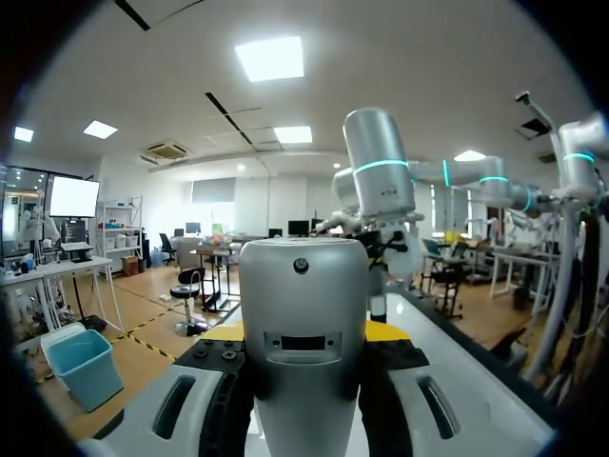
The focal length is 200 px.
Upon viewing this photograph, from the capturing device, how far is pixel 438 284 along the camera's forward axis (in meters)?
2.880

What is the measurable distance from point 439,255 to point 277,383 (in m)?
2.582

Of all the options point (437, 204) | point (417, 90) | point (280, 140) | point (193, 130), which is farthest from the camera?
point (437, 204)

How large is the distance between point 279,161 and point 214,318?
352.6cm

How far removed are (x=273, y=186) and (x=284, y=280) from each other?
16.253 ft

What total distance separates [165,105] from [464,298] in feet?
16.657

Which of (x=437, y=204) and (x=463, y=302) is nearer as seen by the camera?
(x=463, y=302)

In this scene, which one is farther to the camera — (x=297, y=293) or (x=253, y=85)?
(x=253, y=85)

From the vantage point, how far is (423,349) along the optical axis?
348mm

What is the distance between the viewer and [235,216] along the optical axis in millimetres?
4816

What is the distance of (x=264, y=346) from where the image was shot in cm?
6.7

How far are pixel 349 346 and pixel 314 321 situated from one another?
1.9 cm

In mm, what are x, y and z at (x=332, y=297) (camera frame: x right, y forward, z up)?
(8, 66, -21)

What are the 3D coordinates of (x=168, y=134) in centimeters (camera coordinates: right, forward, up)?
(-242.0, 252.7, 174.0)

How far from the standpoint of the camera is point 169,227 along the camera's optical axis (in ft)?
14.925

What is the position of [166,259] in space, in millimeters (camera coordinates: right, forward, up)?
(-3670, 4201, -612)

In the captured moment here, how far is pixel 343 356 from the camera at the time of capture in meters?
0.066

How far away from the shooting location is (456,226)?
151.43 inches

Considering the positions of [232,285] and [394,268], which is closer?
[394,268]

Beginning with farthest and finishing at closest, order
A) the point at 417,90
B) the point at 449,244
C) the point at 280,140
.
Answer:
the point at 449,244 → the point at 280,140 → the point at 417,90

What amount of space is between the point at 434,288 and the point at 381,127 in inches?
132.75

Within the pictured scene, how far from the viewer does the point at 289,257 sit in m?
0.066

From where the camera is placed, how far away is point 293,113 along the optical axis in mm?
2502
